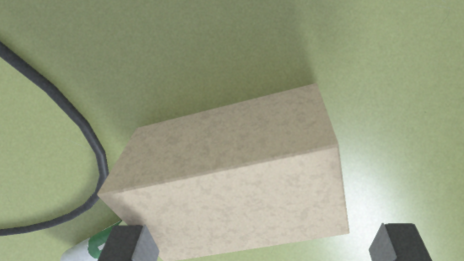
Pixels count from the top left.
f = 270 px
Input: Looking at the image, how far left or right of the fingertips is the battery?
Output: Left 12.1cm
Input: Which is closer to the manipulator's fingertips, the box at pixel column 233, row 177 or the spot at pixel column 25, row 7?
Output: The box
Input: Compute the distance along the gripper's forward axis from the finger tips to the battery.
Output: 2.9cm
